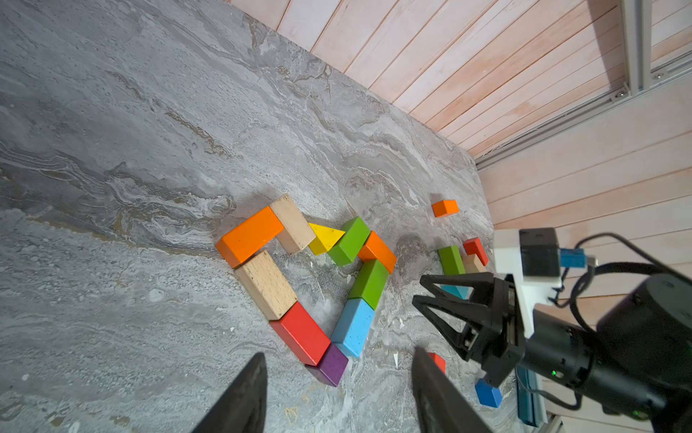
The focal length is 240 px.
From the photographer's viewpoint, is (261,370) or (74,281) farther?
(74,281)

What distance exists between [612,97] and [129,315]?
3.296ft

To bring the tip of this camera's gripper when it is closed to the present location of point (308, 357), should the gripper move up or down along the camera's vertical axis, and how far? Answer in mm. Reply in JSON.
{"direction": "down", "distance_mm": 76}

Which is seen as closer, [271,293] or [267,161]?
[271,293]

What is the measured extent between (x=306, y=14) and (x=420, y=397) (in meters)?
0.464

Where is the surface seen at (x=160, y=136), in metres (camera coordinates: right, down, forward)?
(-0.177, -0.078, 0.239)

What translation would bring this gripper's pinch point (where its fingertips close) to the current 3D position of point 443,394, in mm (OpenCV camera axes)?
(29, -5, -27)

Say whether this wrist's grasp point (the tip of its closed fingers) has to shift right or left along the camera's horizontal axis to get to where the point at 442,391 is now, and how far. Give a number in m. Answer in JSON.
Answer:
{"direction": "right", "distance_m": 0.029}

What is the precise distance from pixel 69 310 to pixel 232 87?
0.861ft

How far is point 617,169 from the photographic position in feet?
1.978

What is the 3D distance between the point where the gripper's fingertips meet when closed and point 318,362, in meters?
0.179

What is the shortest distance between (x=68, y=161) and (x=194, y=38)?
0.639 feet

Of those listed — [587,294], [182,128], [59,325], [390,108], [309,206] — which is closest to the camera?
[59,325]

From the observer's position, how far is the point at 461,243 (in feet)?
1.873

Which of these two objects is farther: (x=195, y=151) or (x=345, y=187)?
(x=345, y=187)

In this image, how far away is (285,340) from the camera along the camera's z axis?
0.253 meters

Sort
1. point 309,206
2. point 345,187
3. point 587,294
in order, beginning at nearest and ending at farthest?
point 309,206
point 345,187
point 587,294

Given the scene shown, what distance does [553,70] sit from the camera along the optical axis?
0.536 meters

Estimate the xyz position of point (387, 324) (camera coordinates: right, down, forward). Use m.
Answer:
(0.070, 0.141, 0.353)

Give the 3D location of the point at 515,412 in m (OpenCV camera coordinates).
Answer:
(0.371, 0.376, 0.509)

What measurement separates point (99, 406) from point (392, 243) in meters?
0.366

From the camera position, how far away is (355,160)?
0.415 metres

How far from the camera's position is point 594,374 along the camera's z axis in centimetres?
20.9

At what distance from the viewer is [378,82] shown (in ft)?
1.640

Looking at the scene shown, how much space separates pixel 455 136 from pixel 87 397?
2.690 ft

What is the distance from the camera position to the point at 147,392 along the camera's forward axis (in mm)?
183

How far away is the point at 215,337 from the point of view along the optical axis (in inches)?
8.66
